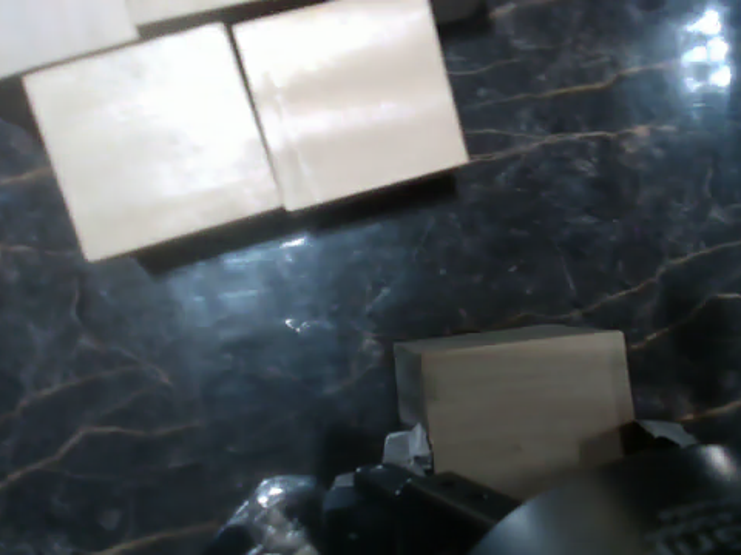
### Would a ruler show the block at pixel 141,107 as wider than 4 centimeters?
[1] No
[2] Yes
2

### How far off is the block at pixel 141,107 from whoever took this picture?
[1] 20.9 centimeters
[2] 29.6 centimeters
1

